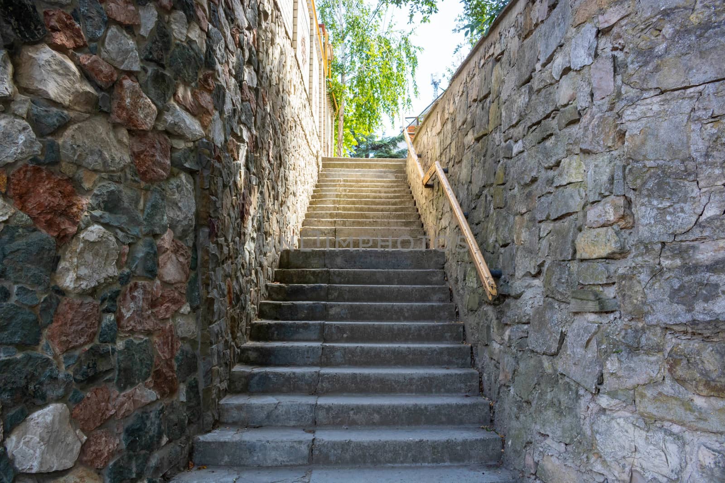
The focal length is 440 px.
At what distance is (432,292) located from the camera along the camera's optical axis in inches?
154

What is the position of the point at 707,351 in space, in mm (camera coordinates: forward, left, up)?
(1525, -1206, -385)

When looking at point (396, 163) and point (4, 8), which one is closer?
point (4, 8)

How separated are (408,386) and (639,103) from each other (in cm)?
215

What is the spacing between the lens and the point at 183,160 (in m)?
2.34

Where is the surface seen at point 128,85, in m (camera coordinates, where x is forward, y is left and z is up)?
(1.99, 1.06, 0.71)

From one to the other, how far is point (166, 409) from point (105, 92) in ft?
5.11

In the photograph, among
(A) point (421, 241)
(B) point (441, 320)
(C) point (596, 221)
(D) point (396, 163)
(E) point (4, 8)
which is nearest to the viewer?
(E) point (4, 8)

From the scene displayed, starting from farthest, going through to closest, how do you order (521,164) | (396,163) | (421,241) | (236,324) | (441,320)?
1. (396,163)
2. (421,241)
3. (441,320)
4. (236,324)
5. (521,164)

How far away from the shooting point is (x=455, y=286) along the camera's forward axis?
381 cm

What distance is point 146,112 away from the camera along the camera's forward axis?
2.08 m

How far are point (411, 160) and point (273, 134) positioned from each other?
3.09 m

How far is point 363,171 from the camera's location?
7.81 meters

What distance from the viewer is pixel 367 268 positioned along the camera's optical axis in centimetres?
444

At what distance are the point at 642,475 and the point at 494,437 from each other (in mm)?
1023

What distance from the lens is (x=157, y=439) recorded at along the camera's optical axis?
7.10 feet

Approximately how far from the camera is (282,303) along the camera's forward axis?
3.70 m

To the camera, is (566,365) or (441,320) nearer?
(566,365)

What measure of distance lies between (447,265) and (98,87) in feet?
10.3

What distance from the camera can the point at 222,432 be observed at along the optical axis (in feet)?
8.56

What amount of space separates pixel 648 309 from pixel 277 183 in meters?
3.36

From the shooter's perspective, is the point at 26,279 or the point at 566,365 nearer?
the point at 26,279

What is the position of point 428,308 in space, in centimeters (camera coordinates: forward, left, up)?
(369, -56, -57)
